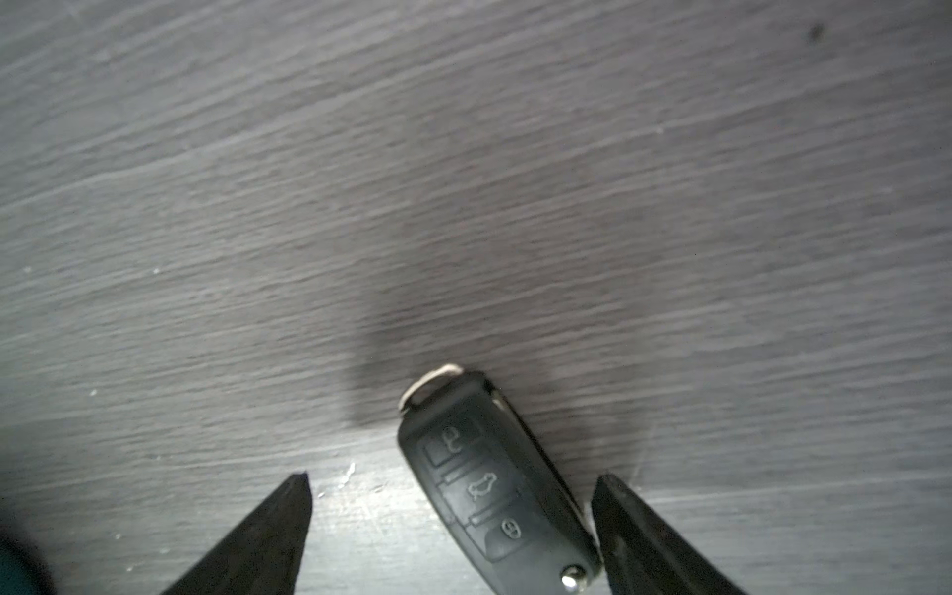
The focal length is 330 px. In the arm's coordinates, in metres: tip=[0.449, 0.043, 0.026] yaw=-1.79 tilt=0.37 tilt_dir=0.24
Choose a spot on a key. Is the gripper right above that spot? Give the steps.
Key: at (484, 490)
Where the gripper would land: (465, 489)
Gap right in the image ~ 0.005 m
Gap up in the image ~ 0.003 m
Image right, in the arm's axes = (cos(yaw), sin(yaw)) = (cos(-1.79), sin(-1.79)) = (-0.217, -0.976)
Image up, in the arm's axes = (-sin(yaw), cos(yaw)) = (0.976, -0.217)
Move = gap right * image right + gap up * image up = 0.005 * (-0.217, -0.976) + 0.003 * (0.976, -0.217) = (0.002, -0.006) m
Target = tip + move = (0.449, 0.043) + (0.002, -0.006) = (0.451, 0.037) m
Distance to move = sqrt(0.002**2 + (-0.006)**2) = 0.006 m
Lined up (within 0.02 m)? 0.006 < 0.02, so yes
